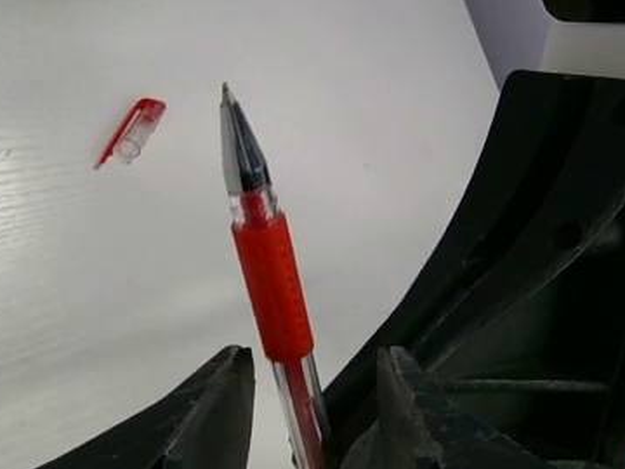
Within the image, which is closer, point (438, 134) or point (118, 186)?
point (118, 186)

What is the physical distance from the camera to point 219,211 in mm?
348

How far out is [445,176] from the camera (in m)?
0.545

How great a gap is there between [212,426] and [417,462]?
0.115 ft

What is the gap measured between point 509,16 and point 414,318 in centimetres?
64.6

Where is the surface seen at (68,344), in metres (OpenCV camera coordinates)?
(-0.095, 0.043, 0.265)

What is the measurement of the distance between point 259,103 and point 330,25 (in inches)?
4.76

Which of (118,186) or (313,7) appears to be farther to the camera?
(313,7)

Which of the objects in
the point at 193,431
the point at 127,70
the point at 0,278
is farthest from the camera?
the point at 127,70

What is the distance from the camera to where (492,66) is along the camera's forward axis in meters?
0.753

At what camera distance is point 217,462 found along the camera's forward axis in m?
0.105

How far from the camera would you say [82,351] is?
26.8cm

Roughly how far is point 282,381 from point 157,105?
232 millimetres

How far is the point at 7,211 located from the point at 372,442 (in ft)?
0.598

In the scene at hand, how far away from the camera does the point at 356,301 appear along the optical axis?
0.408 meters

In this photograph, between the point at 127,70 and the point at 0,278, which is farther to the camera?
the point at 127,70

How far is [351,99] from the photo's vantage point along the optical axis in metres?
0.476

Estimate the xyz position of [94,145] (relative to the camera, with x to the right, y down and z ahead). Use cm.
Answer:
(-9.6, -3.9, 30.6)

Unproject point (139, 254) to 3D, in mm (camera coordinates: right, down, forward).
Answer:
(-76, 9, 303)

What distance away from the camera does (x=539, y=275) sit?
0.159m

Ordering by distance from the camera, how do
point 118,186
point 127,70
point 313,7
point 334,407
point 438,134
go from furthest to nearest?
point 438,134, point 313,7, point 127,70, point 118,186, point 334,407

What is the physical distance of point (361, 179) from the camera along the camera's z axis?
453 millimetres

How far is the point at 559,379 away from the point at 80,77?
0.799 ft
